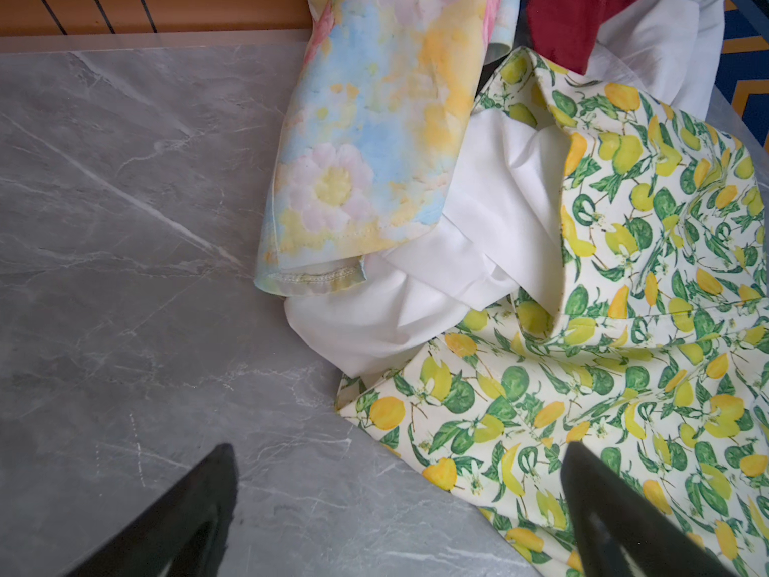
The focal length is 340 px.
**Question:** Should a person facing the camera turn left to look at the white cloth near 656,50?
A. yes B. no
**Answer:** A

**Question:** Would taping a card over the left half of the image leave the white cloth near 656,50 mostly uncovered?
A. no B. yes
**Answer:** B

